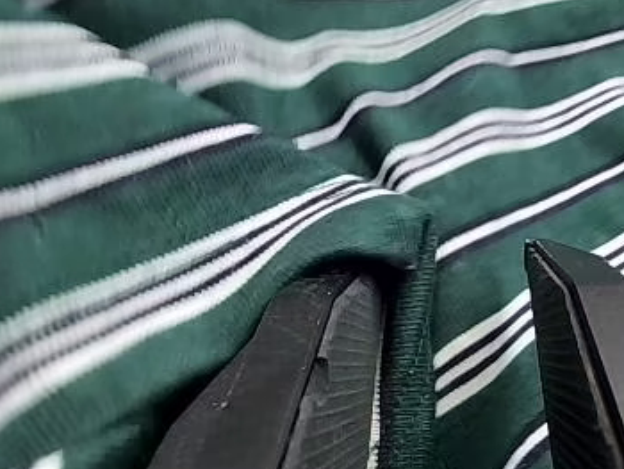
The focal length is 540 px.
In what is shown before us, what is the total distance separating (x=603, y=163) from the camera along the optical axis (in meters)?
0.14

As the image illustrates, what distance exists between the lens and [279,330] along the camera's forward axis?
7.1 centimetres

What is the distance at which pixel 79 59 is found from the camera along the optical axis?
0.345 ft

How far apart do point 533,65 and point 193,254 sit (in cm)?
11.5

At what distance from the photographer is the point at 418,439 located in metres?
0.09

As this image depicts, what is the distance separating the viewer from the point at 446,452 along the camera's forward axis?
0.330 ft

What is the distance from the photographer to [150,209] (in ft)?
0.31

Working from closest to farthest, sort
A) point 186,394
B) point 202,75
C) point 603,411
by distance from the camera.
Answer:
point 603,411, point 186,394, point 202,75

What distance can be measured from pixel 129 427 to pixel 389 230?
0.05 m

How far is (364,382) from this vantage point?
8.1cm

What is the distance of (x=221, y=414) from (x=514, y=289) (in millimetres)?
75

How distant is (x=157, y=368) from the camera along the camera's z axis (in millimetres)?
79

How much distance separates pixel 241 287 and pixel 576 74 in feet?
0.40

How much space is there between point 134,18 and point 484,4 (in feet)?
0.33

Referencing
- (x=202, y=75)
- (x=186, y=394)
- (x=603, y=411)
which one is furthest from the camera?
(x=202, y=75)

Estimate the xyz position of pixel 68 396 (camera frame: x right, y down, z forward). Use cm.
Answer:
(-3.1, 2.1, 7.8)

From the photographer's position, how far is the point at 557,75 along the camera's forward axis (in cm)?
14.9

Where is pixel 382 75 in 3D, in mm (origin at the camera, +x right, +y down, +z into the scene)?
(19, -42, 143)

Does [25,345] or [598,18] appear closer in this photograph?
[25,345]

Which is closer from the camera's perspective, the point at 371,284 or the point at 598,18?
the point at 371,284

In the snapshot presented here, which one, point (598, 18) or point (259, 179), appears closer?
point (259, 179)

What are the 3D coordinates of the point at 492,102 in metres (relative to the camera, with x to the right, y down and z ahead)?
(0.049, -0.036, 0.141)

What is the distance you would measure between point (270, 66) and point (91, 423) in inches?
3.68
